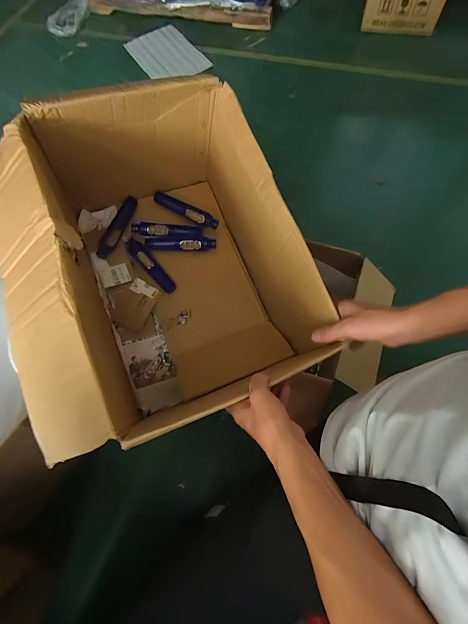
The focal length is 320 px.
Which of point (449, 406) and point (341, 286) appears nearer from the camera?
point (449, 406)

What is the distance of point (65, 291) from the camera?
444 mm

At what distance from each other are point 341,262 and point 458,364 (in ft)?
1.91

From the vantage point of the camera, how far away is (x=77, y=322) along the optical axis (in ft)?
1.42

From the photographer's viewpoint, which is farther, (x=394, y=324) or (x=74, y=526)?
(x=74, y=526)

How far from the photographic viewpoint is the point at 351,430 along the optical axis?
37.1 centimetres

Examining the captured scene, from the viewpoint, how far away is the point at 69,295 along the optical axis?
1.458ft

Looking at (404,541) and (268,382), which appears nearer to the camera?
(404,541)

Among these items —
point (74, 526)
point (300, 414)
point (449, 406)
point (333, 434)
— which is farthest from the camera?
point (74, 526)

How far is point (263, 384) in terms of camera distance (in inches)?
17.14

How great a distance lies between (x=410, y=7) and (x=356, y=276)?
1828mm

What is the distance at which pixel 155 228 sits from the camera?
800 mm

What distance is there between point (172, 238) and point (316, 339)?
47.4 cm

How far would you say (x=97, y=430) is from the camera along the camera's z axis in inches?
16.22

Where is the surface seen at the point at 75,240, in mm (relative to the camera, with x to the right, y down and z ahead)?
(-245, -111, 489)

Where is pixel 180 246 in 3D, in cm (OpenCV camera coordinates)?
(-13.6, -16.6, 79.8)

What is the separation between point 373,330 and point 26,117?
0.64 m

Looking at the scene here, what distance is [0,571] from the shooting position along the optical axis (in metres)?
0.75

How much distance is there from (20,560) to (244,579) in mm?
589

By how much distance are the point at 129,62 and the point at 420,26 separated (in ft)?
5.50

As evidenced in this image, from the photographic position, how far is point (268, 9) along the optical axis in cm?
187.8

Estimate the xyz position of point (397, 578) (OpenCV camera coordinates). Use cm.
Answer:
(14.8, 24.0, 28.6)

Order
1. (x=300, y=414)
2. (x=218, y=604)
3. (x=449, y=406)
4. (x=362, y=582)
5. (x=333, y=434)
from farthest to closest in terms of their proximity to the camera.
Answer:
(x=300, y=414) → (x=218, y=604) → (x=333, y=434) → (x=449, y=406) → (x=362, y=582)
